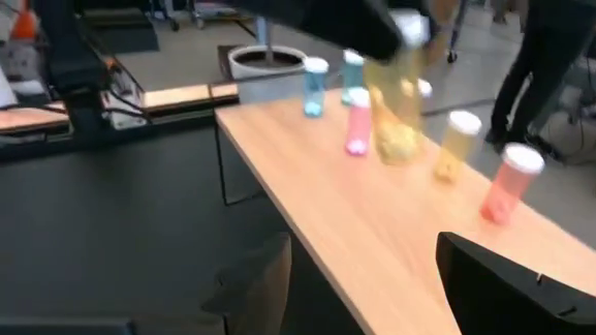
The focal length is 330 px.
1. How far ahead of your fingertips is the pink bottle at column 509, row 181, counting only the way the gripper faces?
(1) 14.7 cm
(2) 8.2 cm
(1)
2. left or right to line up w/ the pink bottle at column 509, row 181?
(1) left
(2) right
(2)
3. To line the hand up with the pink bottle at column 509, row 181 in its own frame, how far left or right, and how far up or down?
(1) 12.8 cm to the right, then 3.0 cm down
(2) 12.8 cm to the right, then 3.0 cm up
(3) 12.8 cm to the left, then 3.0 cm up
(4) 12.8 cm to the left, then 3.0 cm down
(1)
